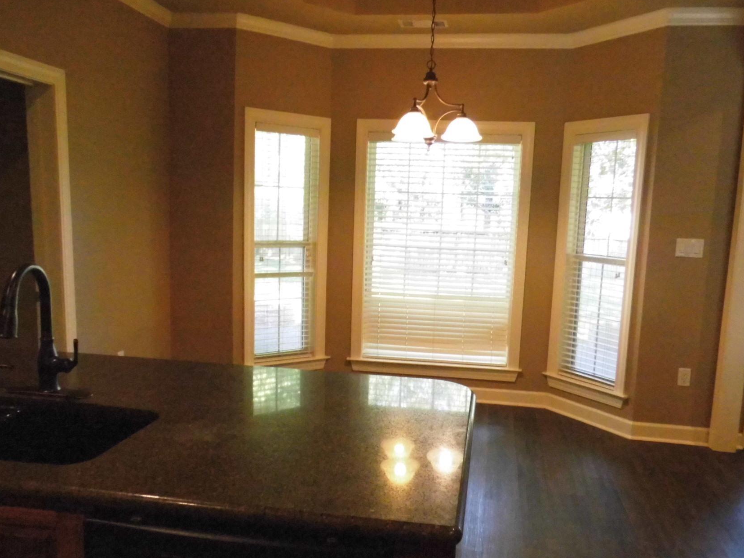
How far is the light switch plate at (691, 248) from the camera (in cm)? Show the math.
Opposite edges: (675, 248), (704, 248)
Real span ~ 18.4 cm
Span in pixels = 704 - 675 = 29 px
Focal length ~ 660 px
Distance = focal length * real span / span in pixels = 660 * 18.4 / 29 = 418.8 cm
